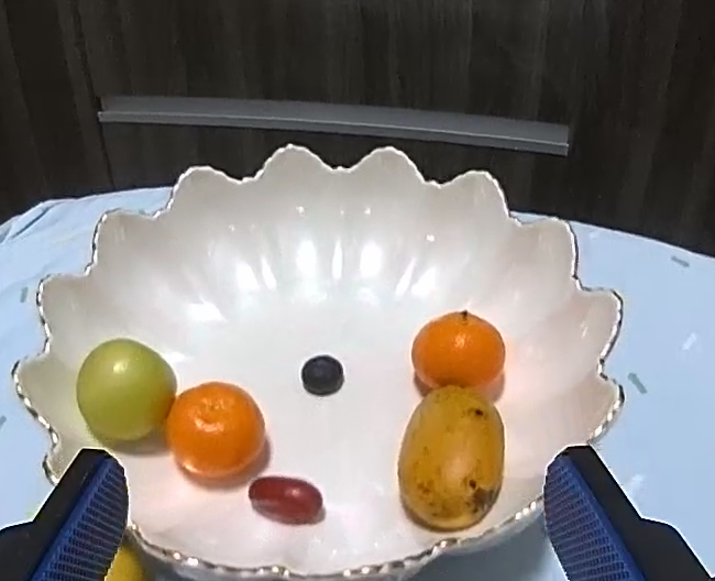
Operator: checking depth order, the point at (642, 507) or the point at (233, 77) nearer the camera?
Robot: the point at (642, 507)
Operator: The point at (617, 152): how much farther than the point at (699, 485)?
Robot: 41.5 cm
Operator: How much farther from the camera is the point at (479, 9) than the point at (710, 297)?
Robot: 25.6 cm
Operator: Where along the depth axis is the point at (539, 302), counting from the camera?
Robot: 35.1 cm
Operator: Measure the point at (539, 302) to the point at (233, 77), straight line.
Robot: 52.7 cm
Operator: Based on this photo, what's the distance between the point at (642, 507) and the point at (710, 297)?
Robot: 16.5 cm
